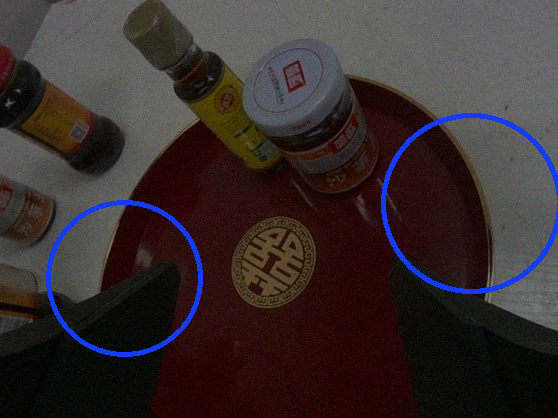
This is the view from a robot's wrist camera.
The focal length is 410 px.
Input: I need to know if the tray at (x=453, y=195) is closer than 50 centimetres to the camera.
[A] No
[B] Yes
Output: B
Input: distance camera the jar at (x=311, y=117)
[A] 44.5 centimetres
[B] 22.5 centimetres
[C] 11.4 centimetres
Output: B
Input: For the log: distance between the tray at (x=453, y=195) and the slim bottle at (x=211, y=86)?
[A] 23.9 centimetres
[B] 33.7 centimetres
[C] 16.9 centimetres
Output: C
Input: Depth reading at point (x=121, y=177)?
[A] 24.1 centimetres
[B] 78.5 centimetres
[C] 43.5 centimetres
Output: C
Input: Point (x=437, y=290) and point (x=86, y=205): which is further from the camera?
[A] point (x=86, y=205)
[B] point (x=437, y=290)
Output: A
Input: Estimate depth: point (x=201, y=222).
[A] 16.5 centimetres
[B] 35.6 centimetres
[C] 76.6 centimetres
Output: B
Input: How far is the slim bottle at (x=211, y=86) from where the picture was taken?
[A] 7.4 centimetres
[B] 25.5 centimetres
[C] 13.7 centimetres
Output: B
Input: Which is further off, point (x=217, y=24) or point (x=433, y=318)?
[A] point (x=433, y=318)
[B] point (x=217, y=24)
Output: B
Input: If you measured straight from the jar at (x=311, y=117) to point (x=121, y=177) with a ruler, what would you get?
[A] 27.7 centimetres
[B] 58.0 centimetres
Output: A
